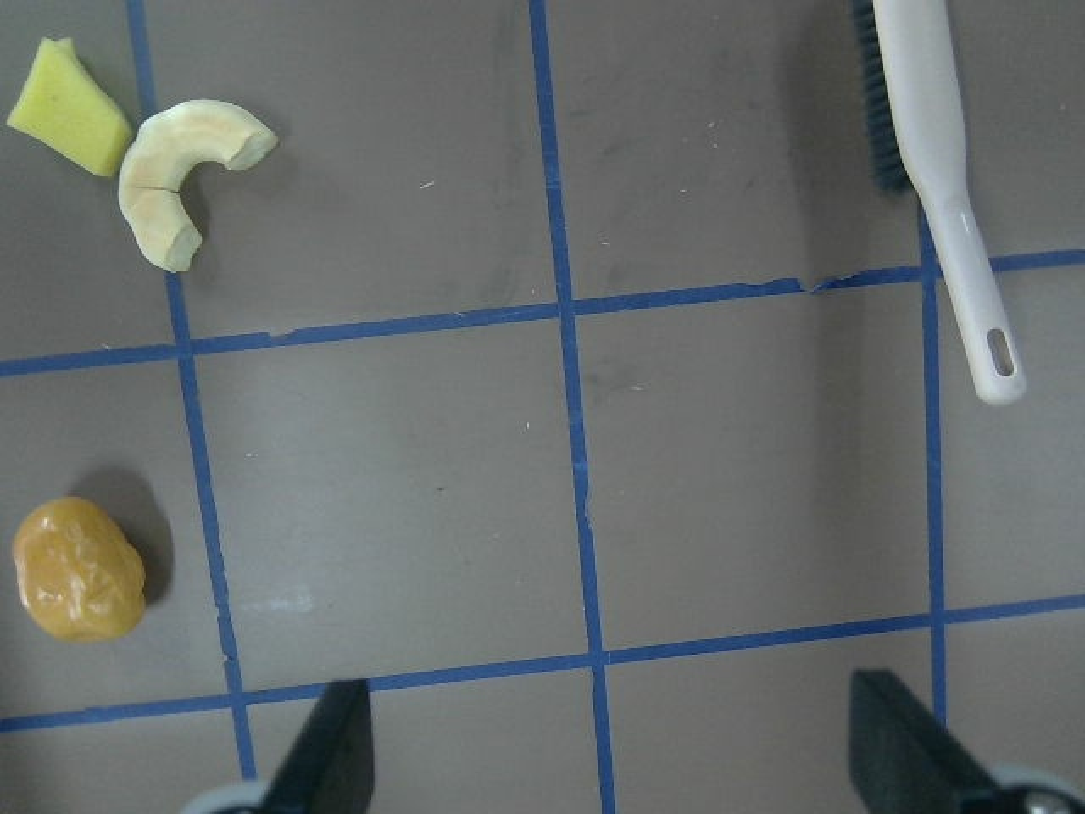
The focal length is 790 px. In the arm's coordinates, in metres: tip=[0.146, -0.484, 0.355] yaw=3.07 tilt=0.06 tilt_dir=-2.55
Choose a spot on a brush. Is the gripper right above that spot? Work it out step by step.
Brush: pixel (909, 72)
Where the gripper would land: (544, 460)
Gap right in the picture: about 0.208 m
Gap up in the picture: about 0.224 m
Picture right, in the arm's axes = (cos(yaw), sin(yaw)) = (cos(3.07), sin(3.07)) = (-0.997, 0.072)
Picture up, in the arm's axes = (-sin(yaw), cos(yaw)) = (-0.072, -0.997)
Move = gap right * picture right + gap up * picture up = 0.208 * (-0.997, 0.072) + 0.224 * (-0.072, -0.997) = (-0.224, -0.208) m
Goal = tip + move = (0.146, -0.484) + (-0.224, -0.208) = (-0.078, -0.692) m
Distance to move = sqrt((-0.224)^2 + (-0.208)^2) = 0.306 m
Lined up (within 0.02 m)? 0.306 >= 0.02, so no
